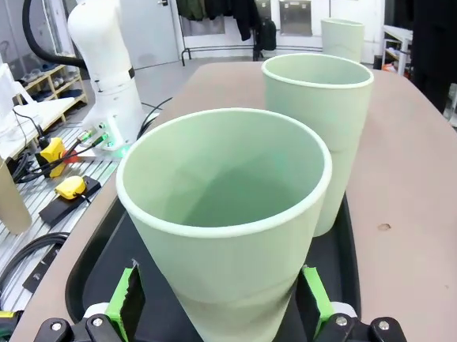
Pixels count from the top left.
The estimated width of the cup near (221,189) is 81 mm.
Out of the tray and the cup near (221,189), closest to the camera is the cup.
